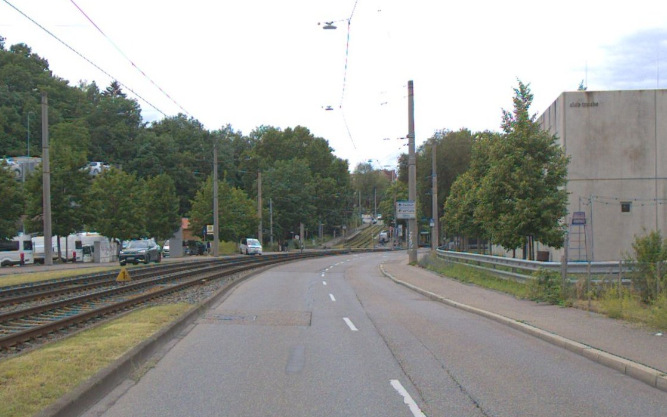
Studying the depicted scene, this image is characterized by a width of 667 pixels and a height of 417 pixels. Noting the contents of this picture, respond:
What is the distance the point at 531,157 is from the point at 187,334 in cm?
2334

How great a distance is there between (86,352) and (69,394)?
3051 mm

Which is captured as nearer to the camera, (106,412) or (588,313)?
(106,412)

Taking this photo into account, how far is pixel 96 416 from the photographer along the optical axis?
27.4ft

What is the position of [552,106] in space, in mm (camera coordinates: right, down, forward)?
(10395, -4619, 46392)

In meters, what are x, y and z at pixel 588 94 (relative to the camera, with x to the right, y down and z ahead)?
(11.11, -4.71, 42.49)

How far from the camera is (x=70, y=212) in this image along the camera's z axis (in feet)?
227

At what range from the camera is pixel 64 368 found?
1023 centimetres

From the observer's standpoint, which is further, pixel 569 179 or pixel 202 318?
pixel 569 179

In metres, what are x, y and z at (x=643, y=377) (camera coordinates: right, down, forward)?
(3.70, 1.93, 11.59)

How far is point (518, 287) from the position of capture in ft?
93.6

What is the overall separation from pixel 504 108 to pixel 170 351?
26250 millimetres

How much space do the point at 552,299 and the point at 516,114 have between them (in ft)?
50.7

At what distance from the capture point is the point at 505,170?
1445 inches

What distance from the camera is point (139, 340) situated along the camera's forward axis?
12961 mm

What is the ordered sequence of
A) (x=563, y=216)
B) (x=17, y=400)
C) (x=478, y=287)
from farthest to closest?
(x=563, y=216), (x=478, y=287), (x=17, y=400)

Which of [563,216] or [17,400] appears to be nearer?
[17,400]

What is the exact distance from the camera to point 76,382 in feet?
30.1

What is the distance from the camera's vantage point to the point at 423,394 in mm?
10002

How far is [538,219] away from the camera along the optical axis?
3611 cm

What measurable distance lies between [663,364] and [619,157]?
3180cm

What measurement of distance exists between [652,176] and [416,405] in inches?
1397

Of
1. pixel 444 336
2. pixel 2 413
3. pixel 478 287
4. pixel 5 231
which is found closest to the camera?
pixel 2 413
